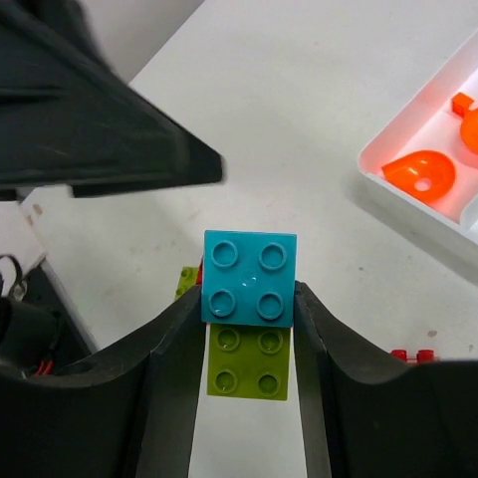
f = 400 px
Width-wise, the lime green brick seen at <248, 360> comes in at 0.028 m.
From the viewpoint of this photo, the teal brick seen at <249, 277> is 0.130 m away.
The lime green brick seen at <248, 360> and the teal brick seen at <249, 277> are 0.030 m apart.
